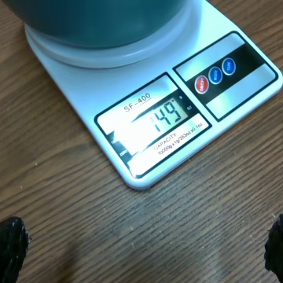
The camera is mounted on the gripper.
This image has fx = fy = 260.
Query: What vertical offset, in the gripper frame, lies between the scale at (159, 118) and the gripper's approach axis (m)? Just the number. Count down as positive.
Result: -0.006
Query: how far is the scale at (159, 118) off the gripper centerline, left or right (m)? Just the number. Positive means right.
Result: +0.006
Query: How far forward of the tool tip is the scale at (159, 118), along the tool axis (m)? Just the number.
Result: 0.104
